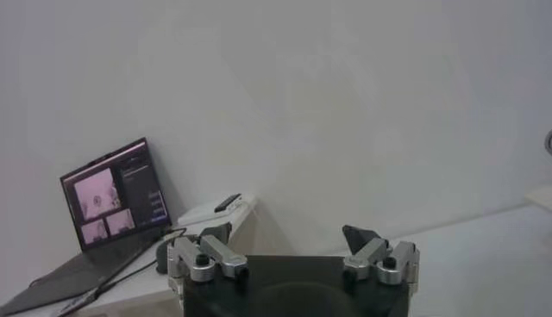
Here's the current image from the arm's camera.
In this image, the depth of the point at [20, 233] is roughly 1.010 metres.
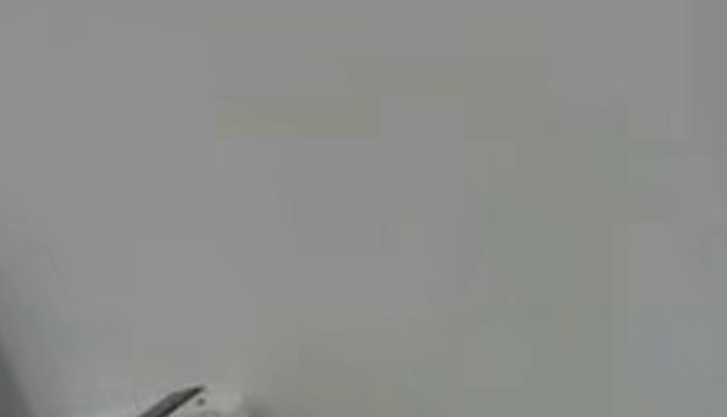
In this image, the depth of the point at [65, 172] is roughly 0.751 metres.
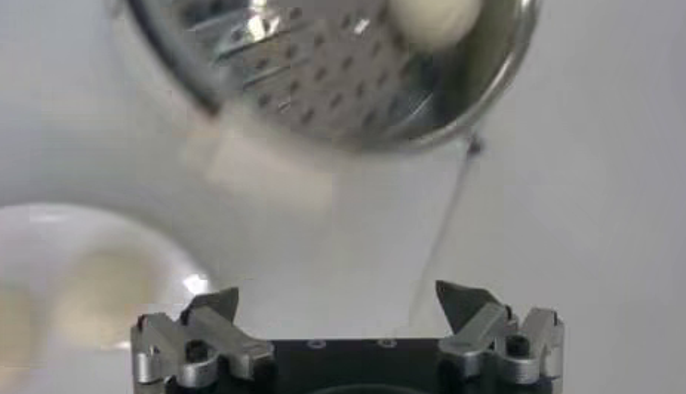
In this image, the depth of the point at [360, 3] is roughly 0.353 metres.
